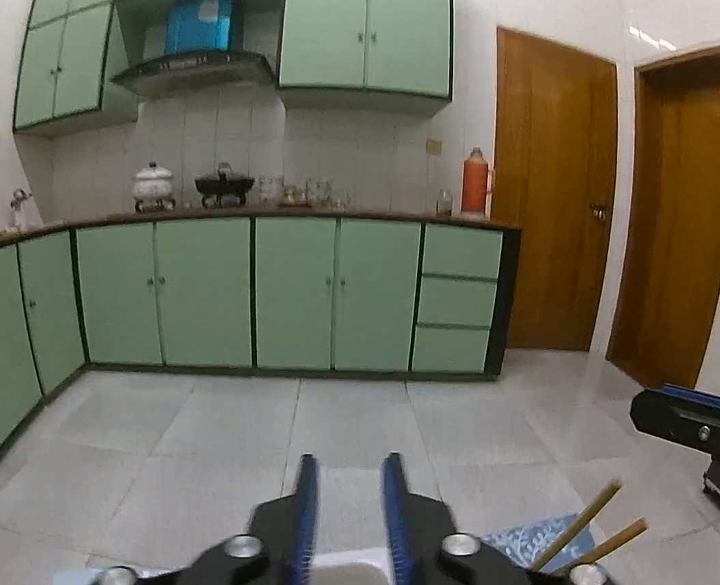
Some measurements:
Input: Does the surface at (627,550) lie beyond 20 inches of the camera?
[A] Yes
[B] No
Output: [A] Yes
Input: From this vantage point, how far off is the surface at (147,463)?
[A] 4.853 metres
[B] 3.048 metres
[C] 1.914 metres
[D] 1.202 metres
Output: [D] 1.202 metres
